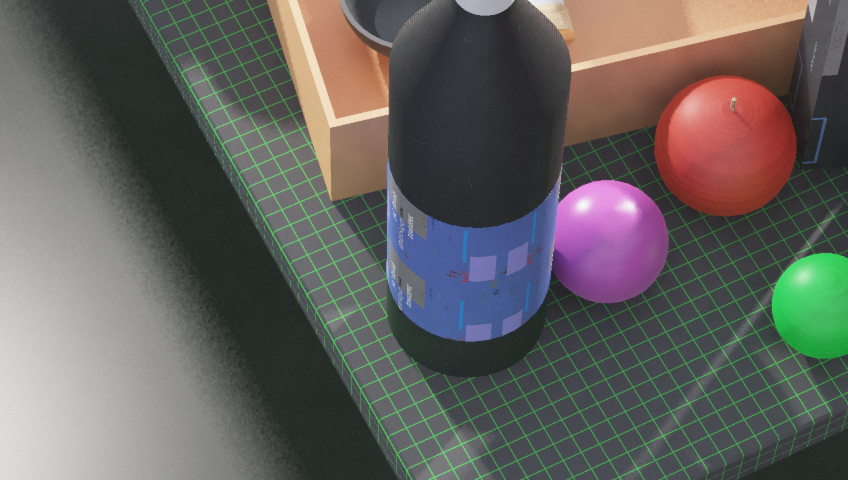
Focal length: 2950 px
Input: The point at (70, 133) or the point at (413, 269): which one is farther away from the camera?
Output: Probably the point at (70, 133).
Input: Are the camera and the ball at pixel (814, 305) separated by more than 1 meter?
Output: Yes
Input: Does the point at (823, 68) fall at a range of less than 3 meters from the camera?
Output: Yes
Input: How far does the point at (525, 354) lie from the point of view of this shot, in m? No need to be exact.
Output: Close to 1.6 meters.
